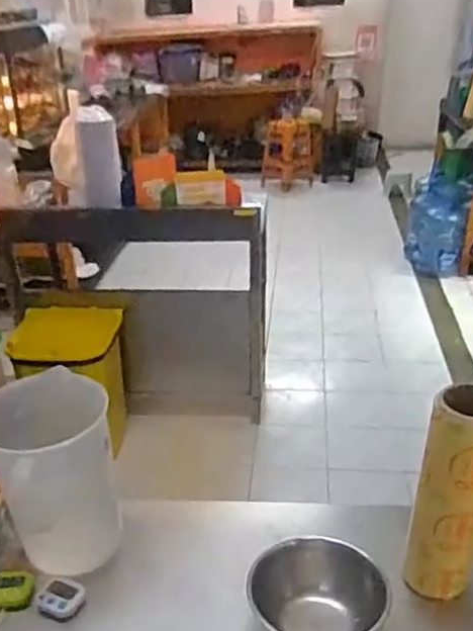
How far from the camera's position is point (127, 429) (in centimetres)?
265.3

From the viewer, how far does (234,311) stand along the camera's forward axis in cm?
262.0

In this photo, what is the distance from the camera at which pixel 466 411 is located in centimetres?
78.3

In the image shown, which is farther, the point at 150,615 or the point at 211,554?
the point at 211,554

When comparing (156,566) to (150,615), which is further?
(156,566)

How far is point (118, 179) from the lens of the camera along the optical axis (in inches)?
89.54

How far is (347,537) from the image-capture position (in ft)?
3.189

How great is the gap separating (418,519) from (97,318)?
174.2 cm

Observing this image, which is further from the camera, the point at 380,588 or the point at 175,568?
the point at 175,568

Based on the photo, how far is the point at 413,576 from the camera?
851mm

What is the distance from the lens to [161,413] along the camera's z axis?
106.81 inches

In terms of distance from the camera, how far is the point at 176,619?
0.841 metres

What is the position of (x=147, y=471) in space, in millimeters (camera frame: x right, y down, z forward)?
(-342, 599, 2310)

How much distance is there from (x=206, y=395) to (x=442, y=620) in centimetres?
188.6

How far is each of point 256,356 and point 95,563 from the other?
1.709m

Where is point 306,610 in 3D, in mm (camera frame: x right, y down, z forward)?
(100, 416, 827)

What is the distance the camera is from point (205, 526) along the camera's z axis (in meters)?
1.009

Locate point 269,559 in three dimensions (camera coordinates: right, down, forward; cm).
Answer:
(4.7, 34.5, 83.9)

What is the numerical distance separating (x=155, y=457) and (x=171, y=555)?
1467 millimetres

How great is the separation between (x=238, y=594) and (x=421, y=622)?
262mm

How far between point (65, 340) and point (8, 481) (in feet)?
5.175
